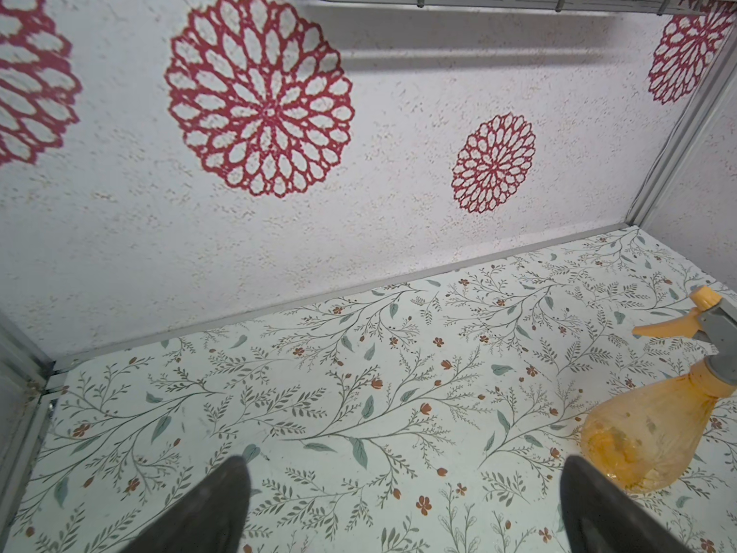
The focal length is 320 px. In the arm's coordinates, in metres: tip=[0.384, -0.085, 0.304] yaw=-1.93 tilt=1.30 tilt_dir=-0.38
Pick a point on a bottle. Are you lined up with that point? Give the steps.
Bottle: at (643, 431)
Spot straight below the gripper: below the picture
Gap right in the picture ≈ 0.248 m
Gap up in the picture ≈ 0.112 m
Picture right, in the arm's axes = (cos(yaw), sin(yaw)) = (cos(-1.93), sin(-1.93)) = (-0.352, -0.936)
Picture up, in the arm's axes = (-sin(yaw), cos(yaw)) = (0.936, -0.352)
Move = gap right · picture right + gap up · picture up = 0.248 · (-0.352, -0.936) + 0.112 · (0.936, -0.352) = (0.018, -0.272) m
Goal = tip + move = (0.384, -0.085) + (0.018, -0.272) = (0.402, -0.357) m
Length of the move = √(0.018² + (-0.272)²) = 0.273 m
Lined up (within 0.02 m)? 0.273 ≥ 0.02, so no
